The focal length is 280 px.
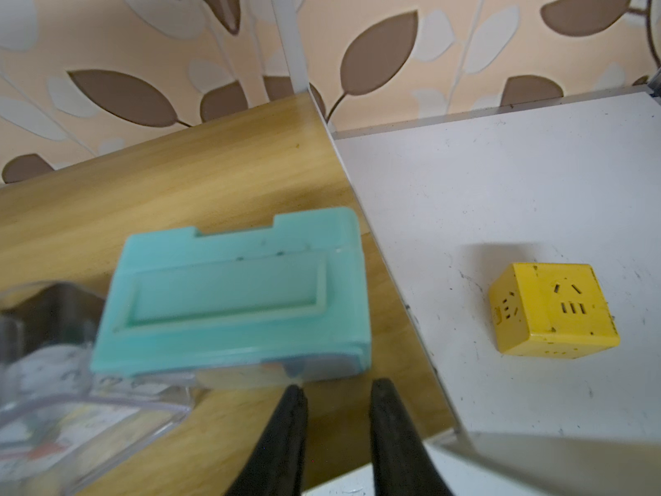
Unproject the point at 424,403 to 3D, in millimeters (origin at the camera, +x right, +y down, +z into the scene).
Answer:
(32, 49, 94)

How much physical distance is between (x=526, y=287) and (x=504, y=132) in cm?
25.3

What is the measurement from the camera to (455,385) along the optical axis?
0.240m

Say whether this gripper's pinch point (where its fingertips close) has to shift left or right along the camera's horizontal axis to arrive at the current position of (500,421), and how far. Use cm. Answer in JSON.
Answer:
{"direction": "right", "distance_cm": 13.5}

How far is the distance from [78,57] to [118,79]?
0.125 ft

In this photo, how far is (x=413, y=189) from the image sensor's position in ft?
1.136

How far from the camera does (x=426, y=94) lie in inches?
15.52

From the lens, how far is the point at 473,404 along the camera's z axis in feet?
0.762

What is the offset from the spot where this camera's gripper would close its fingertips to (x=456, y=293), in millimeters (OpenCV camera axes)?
(125, -7, 182)

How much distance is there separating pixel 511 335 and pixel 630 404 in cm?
10.3

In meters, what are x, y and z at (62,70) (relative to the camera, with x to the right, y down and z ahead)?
(-0.321, -0.198, 0.333)

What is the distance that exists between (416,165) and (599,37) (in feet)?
0.922

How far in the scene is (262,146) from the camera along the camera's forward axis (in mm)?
185

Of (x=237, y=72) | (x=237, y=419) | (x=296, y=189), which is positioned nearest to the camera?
(x=237, y=419)

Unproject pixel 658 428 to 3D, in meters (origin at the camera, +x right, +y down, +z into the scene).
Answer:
(0.251, 0.129, 0.210)

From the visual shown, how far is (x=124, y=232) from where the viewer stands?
0.157 m

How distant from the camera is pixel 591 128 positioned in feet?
1.177

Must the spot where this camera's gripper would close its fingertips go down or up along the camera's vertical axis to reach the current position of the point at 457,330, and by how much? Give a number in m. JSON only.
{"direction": "down", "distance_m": 0.023}

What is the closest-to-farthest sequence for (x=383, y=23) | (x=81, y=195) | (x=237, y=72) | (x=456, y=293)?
(x=81, y=195)
(x=456, y=293)
(x=383, y=23)
(x=237, y=72)

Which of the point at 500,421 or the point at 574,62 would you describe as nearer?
the point at 500,421

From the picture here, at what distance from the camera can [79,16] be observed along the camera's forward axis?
29.0cm

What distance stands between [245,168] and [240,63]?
0.241 m

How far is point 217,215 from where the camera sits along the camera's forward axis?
0.156 meters

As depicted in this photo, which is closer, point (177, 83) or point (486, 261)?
point (486, 261)

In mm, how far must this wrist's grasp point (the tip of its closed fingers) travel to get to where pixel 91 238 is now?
159

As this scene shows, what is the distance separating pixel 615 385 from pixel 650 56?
1.430 ft

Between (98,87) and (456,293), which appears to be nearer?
(456,293)
